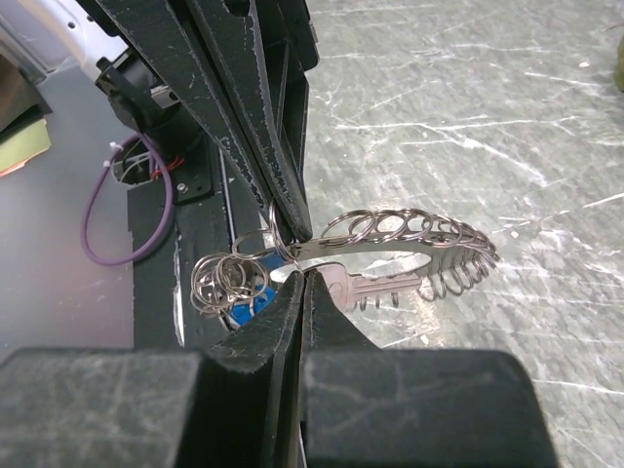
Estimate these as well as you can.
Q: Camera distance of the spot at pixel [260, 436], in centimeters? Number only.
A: 5.9
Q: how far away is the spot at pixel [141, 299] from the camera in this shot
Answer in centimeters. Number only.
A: 42.3
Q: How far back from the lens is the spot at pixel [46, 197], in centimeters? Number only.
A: 52.3
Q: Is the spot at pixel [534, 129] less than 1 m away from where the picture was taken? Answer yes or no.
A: Yes
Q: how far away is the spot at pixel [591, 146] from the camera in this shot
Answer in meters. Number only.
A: 0.415
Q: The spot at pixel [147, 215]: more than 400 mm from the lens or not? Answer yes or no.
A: Yes
